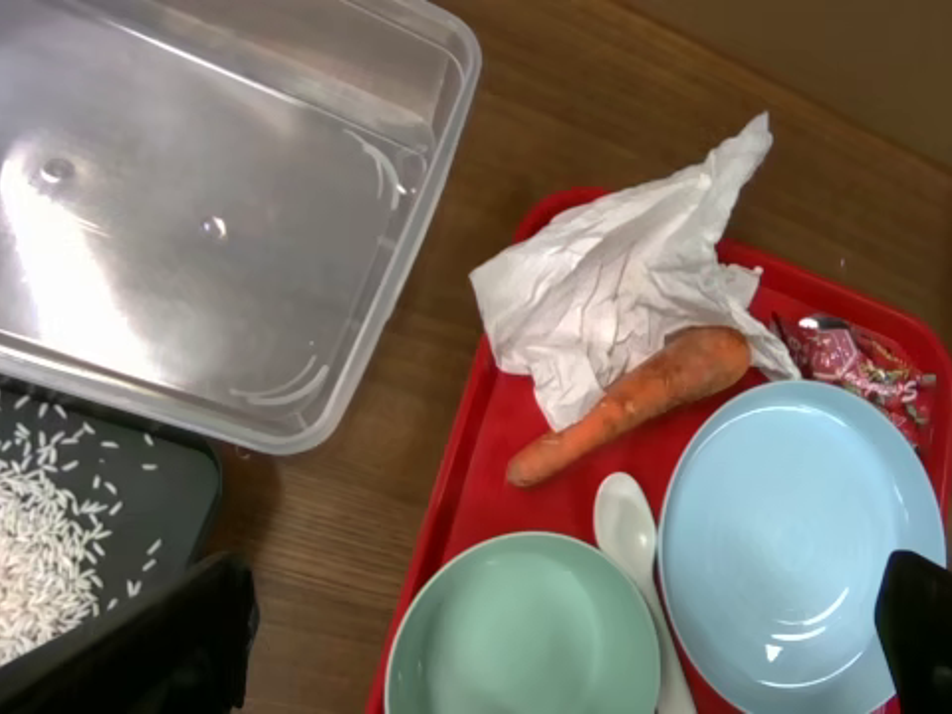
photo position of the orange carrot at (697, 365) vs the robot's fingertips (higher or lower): Higher
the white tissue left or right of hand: Right
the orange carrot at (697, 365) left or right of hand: Right
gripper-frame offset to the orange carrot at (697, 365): 0.06 m to the right; 0.08 m down; 0.23 m forward
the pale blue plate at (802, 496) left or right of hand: Right
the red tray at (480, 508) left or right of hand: Left
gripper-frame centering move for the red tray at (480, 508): 0.05 m to the left; 0.14 m down
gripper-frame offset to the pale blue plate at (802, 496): 0.13 m to the right; 0.17 m down; 0.23 m forward
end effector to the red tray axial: 0.19 m
